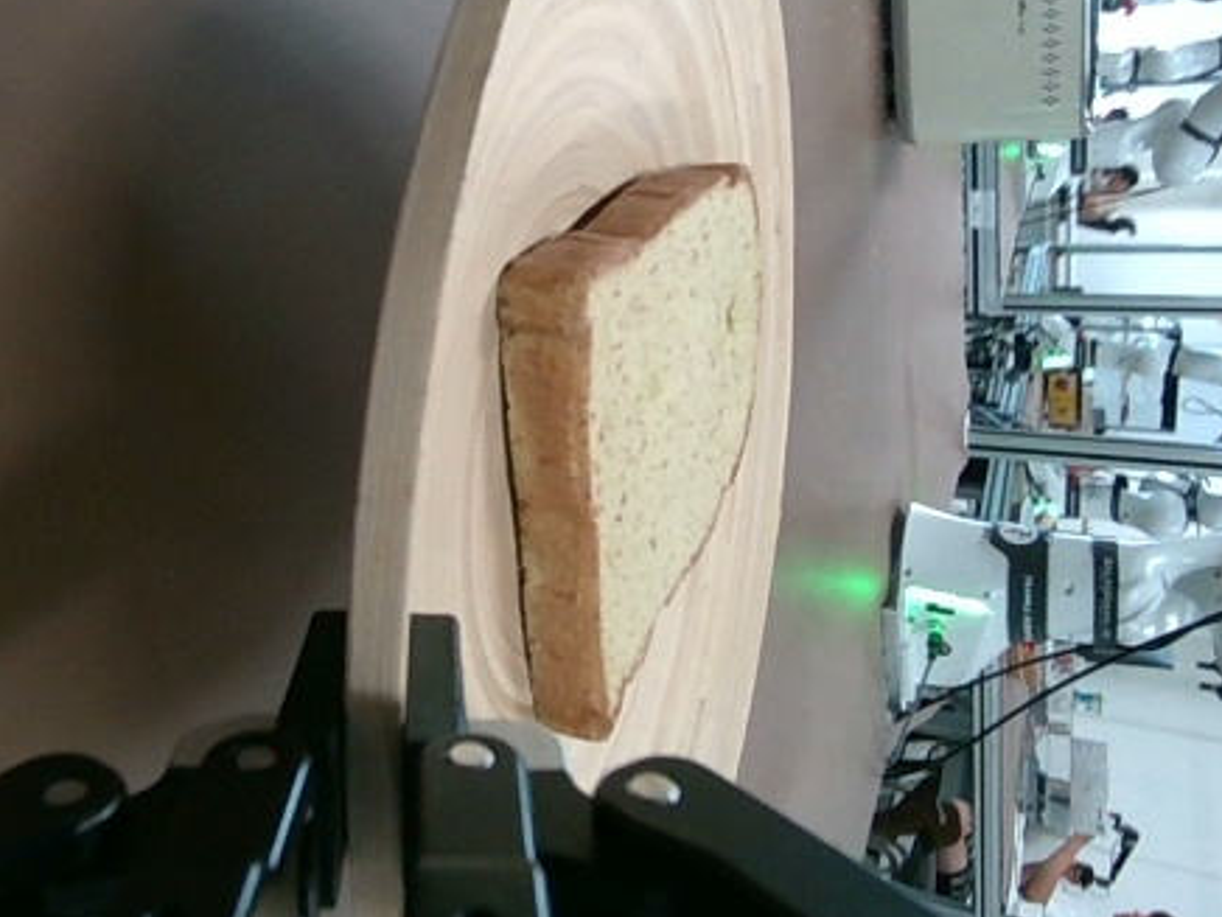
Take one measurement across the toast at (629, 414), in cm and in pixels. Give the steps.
Actual size: about 12.5 cm
Edge pixels: (629, 180), (629, 688)
Size in the image = 688 - 180 = 508 px
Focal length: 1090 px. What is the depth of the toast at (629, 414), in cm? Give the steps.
Depth = focal length * actual size / size in the image = 1090 * 12.5 / 508 = 26.8 cm
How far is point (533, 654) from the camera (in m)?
0.252
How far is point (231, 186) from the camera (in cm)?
26.6
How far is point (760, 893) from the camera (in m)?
0.095
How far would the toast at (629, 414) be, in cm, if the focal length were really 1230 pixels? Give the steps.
Depth = focal length * actual size / size in the image = 1230 * 12.5 / 508 = 30.3 cm
